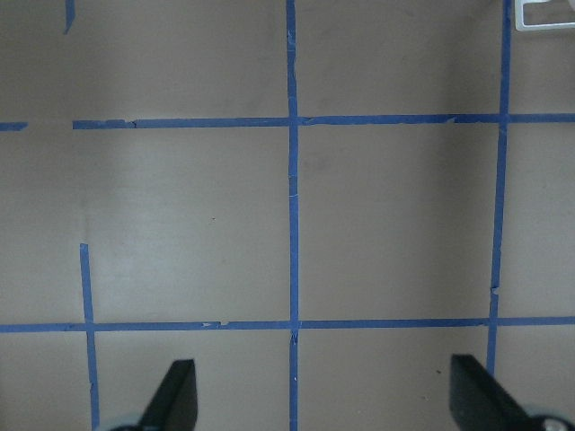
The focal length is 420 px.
The spot at pixel (348, 13) lies at roughly 45.7cm from the camera.
Straight-line distance, the spot at pixel (348, 13) to the spot at pixel (115, 155): 30.5cm.
Measured from the camera, the spot at pixel (128, 21) is 45.9cm away.
